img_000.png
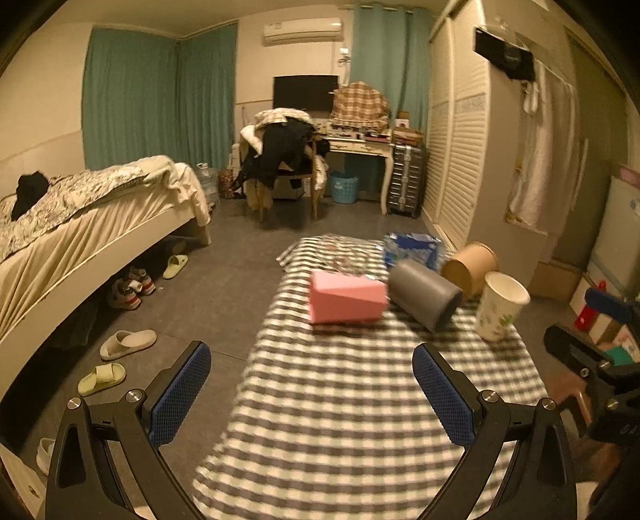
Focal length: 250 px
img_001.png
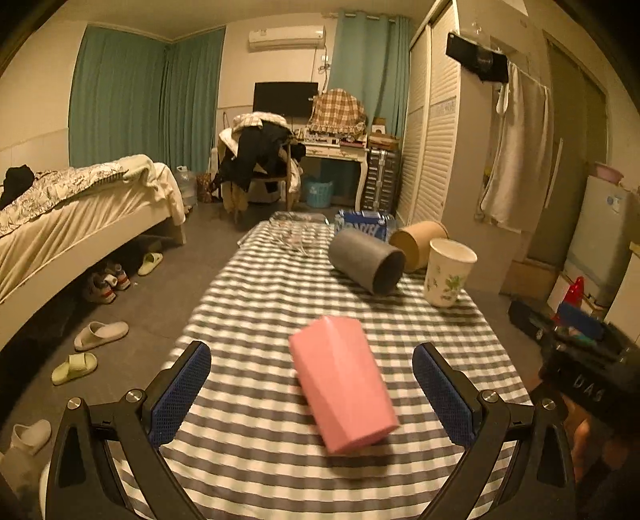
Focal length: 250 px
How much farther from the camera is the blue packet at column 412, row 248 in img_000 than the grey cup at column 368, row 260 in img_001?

3.6 in

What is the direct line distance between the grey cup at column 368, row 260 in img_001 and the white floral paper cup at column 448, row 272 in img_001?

about 4.3 in

